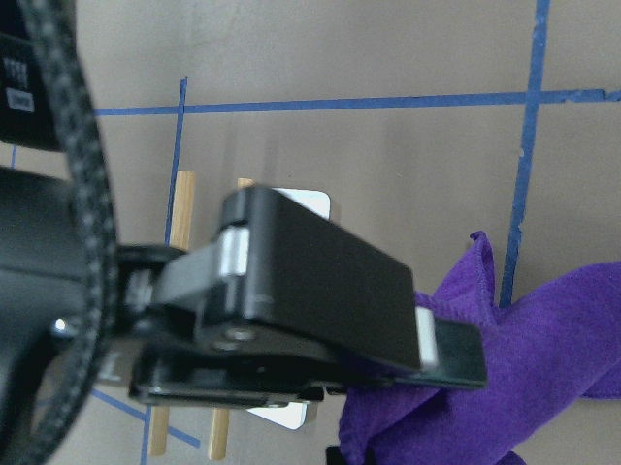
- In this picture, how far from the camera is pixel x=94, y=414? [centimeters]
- about 63.9 cm
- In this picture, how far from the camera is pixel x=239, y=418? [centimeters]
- about 50.2 cm
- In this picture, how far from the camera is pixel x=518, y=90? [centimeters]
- about 36.5 cm
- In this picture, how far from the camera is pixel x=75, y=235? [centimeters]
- about 10.4 cm
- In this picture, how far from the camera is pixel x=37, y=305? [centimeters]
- about 9.8 cm
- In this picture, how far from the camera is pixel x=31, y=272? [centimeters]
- about 9.8 cm
